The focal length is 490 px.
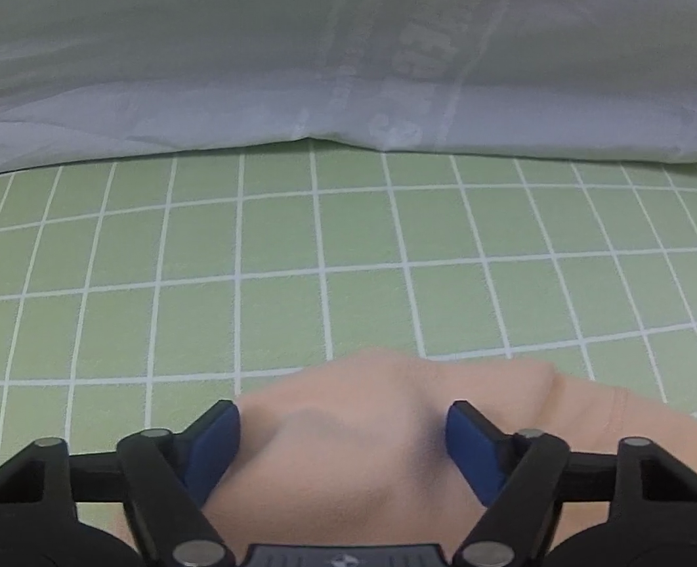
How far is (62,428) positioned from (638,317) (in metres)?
0.270

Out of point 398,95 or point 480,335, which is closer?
point 480,335

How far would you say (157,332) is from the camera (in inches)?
7.89

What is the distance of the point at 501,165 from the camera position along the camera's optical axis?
0.257 meters

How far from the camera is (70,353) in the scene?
0.194 meters

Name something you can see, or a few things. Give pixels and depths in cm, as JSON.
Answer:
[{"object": "green grid-patterned sheet", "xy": [344, 265], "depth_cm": 22.0}]

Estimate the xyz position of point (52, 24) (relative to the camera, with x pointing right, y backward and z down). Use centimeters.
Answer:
(-14.8, -18.9, -13.2)

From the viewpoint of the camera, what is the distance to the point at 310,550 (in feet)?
0.199

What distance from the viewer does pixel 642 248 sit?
0.764 feet

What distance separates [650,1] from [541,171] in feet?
0.381

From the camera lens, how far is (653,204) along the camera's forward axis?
25.0 centimetres

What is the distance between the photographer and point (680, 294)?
0.219 m

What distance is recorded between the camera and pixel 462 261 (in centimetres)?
22.4

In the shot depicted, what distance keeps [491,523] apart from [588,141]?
0.819ft

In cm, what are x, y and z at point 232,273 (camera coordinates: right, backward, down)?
(-5.2, -21.6, -0.4)

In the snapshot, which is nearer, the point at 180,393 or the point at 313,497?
the point at 313,497

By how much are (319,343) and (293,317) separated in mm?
16

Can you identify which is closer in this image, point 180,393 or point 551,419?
point 551,419
